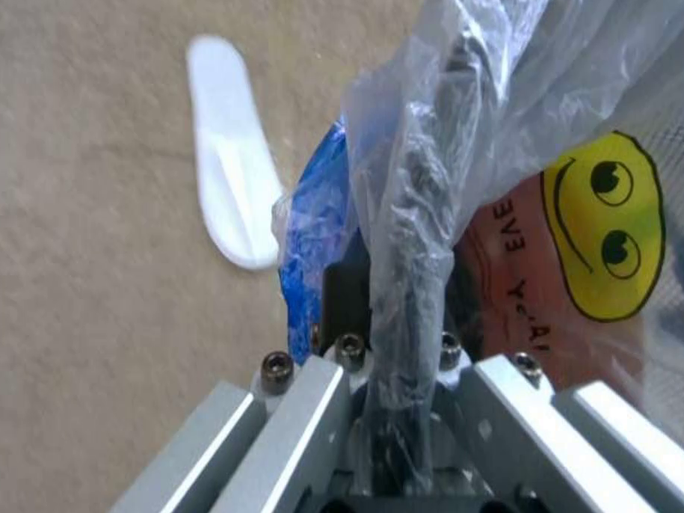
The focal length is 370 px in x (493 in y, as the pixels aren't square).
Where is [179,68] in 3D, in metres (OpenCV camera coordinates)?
(-0.224, -0.195, 0.502)

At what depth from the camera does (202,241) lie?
441 mm

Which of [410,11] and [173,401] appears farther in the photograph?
[410,11]

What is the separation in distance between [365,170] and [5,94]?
1.543 ft

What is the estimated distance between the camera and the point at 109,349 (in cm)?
36.2

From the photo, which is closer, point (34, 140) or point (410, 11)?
point (34, 140)

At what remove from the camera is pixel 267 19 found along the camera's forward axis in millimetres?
614

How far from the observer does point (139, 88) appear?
1.529 feet

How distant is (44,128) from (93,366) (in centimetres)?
21.0

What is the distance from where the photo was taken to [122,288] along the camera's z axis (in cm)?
38.5

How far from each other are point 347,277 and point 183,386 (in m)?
0.321

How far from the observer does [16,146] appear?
1.246 feet

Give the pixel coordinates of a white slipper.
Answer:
(232,152)

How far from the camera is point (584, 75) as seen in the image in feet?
0.411

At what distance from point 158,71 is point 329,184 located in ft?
1.421

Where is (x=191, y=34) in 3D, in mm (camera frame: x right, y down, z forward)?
(-219, -244, 531)

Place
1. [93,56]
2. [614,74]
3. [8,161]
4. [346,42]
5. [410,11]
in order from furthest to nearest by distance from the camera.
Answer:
[410,11] > [346,42] > [93,56] > [8,161] > [614,74]

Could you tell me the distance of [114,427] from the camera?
0.345 metres
